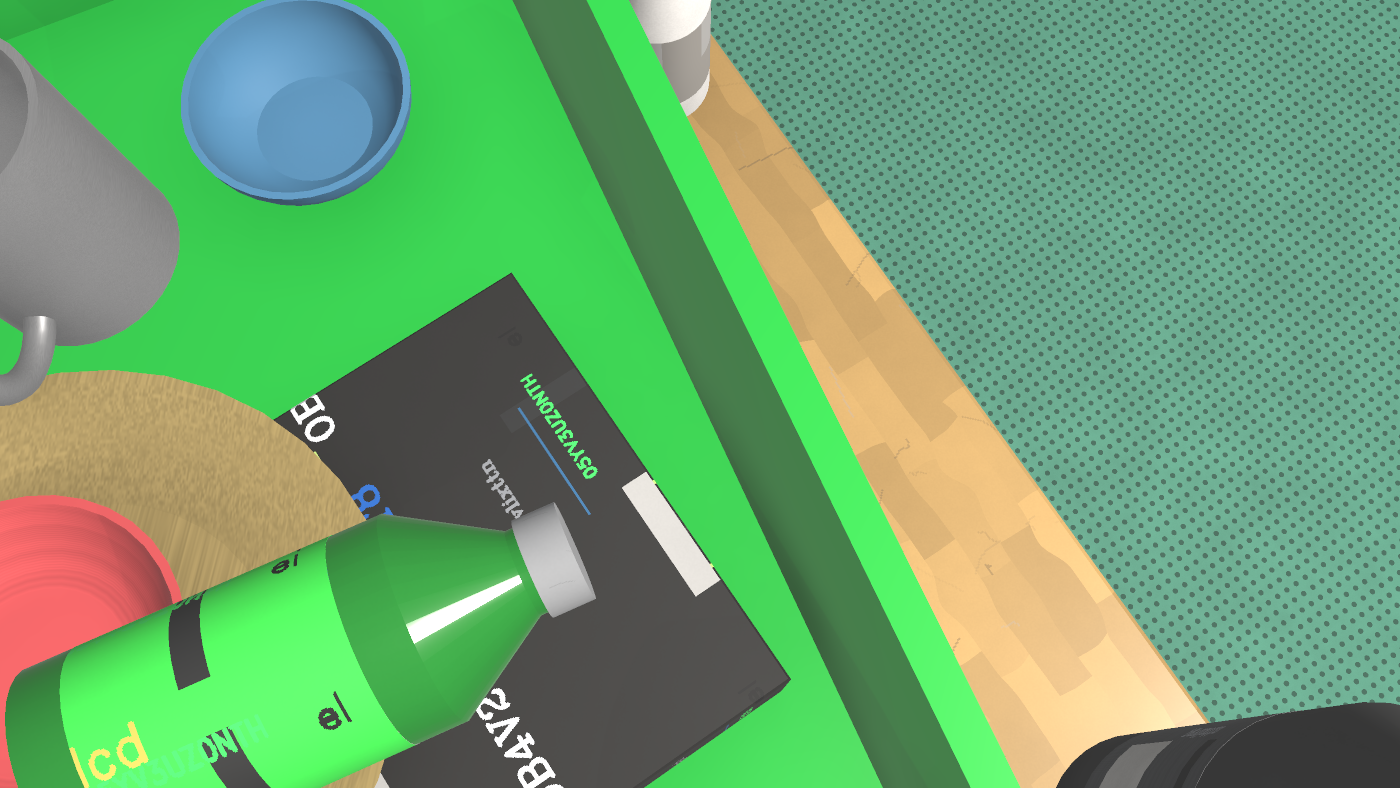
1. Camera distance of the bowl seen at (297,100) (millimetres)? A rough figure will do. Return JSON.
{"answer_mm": 586}
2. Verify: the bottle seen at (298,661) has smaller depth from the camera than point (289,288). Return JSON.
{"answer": true}
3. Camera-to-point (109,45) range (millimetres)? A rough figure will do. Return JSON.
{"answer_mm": 597}
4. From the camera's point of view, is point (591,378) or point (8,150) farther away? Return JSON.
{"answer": "point (591,378)"}
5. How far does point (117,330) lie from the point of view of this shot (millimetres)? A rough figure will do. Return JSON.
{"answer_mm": 473}
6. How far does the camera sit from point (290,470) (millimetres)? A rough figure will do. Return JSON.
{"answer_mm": 458}
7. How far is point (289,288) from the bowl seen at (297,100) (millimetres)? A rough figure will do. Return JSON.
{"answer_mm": 85}
